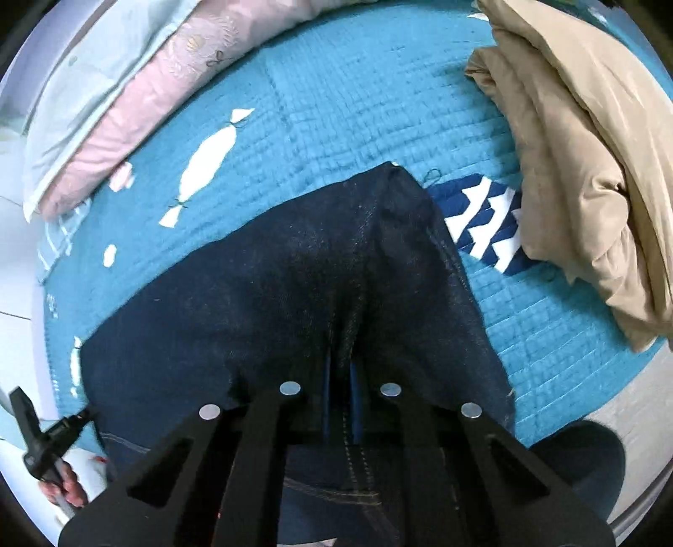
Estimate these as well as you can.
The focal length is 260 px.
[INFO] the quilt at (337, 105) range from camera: 20.5 centimeters.
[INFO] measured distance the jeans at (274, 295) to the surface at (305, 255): 3.2 centimeters.
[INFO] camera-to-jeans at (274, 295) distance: 16.0 centimeters.
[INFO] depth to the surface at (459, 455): 5.5 centimeters.
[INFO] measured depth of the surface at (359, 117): 19.5 centimeters.
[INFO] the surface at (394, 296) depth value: 14.0 centimeters.
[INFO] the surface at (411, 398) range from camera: 7.6 centimeters.
